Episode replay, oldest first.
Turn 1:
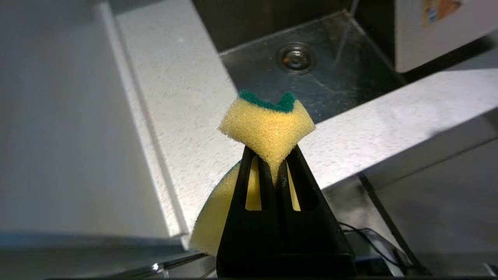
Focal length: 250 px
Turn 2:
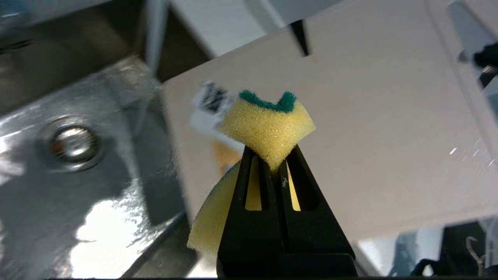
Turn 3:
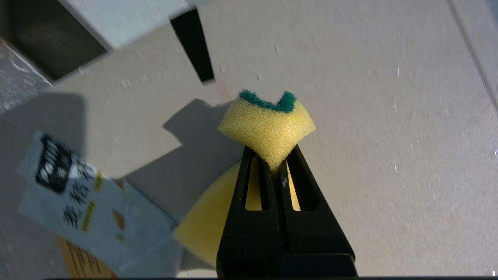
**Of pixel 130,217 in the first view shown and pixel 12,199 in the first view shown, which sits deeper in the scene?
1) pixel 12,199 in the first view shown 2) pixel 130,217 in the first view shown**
2

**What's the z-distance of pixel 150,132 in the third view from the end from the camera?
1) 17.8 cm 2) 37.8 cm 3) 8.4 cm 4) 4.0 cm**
2

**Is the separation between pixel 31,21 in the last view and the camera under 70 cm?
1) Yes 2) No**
1

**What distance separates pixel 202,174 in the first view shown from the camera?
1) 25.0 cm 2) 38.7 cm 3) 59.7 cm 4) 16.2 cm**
2

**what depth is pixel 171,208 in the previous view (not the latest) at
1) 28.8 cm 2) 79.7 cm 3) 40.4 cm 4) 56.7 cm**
4

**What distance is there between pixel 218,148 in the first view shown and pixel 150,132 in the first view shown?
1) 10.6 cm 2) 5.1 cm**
1

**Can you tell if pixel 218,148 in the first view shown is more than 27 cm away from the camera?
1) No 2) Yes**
2

